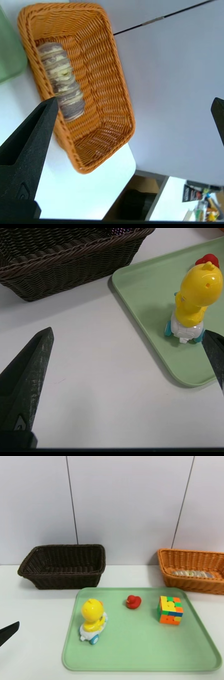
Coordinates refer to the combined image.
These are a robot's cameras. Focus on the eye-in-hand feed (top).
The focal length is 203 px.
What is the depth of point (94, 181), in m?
0.496
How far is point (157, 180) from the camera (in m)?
0.959
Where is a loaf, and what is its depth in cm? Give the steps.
Position in the image: (62, 81)
Opposite edges: (47, 42), (77, 118)
Size in the image = sqrt((77 - 47)^2 + (118 - 42)^2) = 82 px
Actual size: about 15.0 cm
Depth = focal length * actual size / size in the image = 203 * 15.0 / 82 = 37.1 cm
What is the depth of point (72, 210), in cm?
44.4
